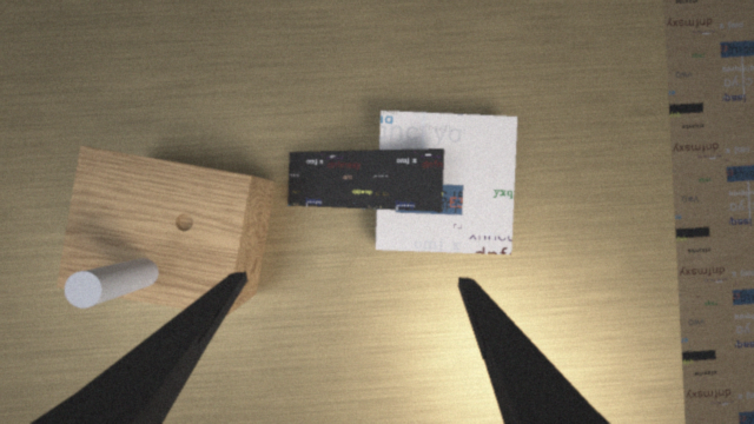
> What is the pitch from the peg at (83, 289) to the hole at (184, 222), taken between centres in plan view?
0.041 m.
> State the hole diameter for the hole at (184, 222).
0.011 m.
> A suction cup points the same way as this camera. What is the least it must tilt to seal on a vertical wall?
89°.
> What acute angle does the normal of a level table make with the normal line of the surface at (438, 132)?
0°.
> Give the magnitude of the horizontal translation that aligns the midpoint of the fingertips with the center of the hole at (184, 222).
0.113 m.
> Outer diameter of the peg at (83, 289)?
0.018 m.
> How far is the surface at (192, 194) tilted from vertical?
90°.
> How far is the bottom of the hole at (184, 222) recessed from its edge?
0.005 m.
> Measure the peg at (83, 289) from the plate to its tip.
0.046 m.
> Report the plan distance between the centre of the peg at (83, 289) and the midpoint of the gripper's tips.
0.137 m.
